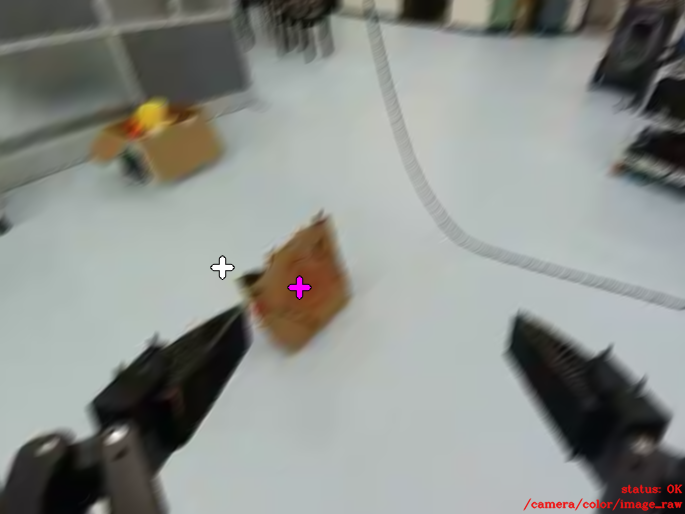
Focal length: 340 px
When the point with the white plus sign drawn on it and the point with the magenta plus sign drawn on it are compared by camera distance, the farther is the point with the white plus sign drawn on it.
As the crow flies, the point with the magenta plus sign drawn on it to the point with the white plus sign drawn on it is 0.55 m.
